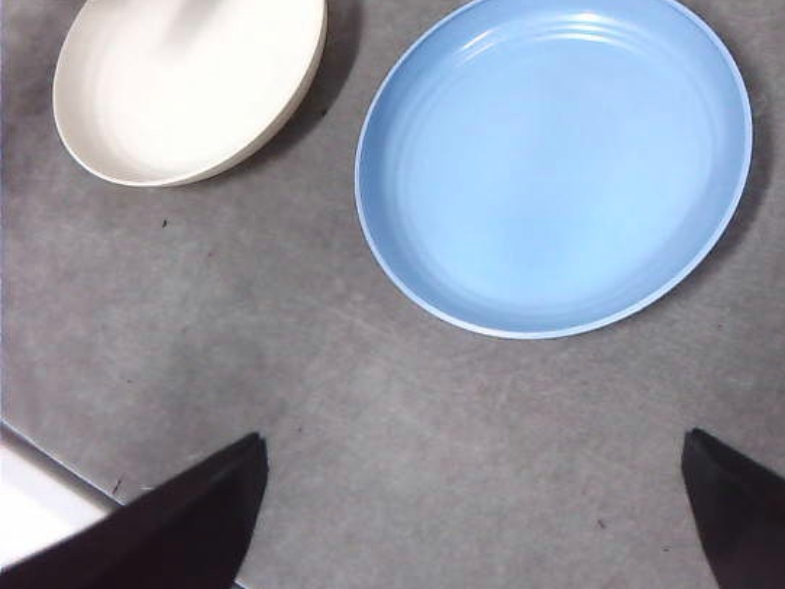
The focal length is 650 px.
In the image seen by the wrist camera, must the arm shift upward or downward to aim at the blue plate near (553, 154)?
Options: down | up
Answer:
up
If I'm the end effector, what's the offset to the white plate near (189, 60) from my fingertips?
Options: 7.5 inches to the left; 2.4 inches up; 14.2 inches forward | 7.5 inches to the right; 2.4 inches up; 14.2 inches forward | 7.5 inches to the left; 2.4 inches down; 14.2 inches forward | 7.5 inches to the right; 2.4 inches down; 14.2 inches forward
Answer:
7.5 inches to the left; 2.4 inches up; 14.2 inches forward
How far forward of the tool tip is the blue plate near (553, 154), along the tool axis?
Options: 2.8 inches | 18.6 inches | 9.9 inches | 5.2 inches
Answer:
9.9 inches
How far is the blue plate near (553, 154) laterally from where the fingertips are?
Options: 1.7 inches to the right | 1.7 inches to the left
Answer:
1.7 inches to the right
